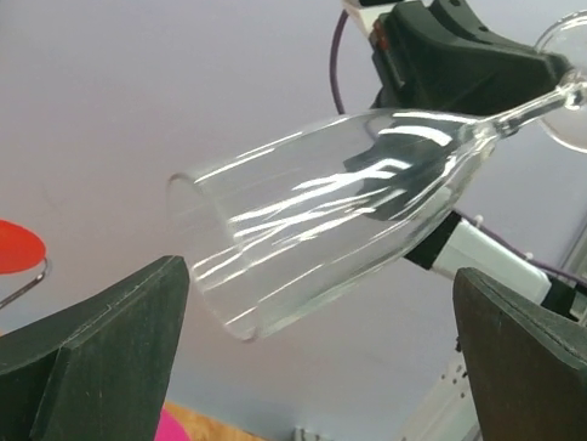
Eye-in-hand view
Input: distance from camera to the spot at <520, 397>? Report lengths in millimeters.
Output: 95 millimeters
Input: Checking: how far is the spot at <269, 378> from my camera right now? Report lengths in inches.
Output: 36.3 inches
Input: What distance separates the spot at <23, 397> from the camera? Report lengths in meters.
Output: 0.071 meters
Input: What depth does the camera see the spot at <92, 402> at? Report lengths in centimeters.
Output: 9.2 centimeters
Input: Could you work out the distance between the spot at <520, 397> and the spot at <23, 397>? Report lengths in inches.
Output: 3.2 inches
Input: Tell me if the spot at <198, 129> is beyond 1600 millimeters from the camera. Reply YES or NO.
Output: NO
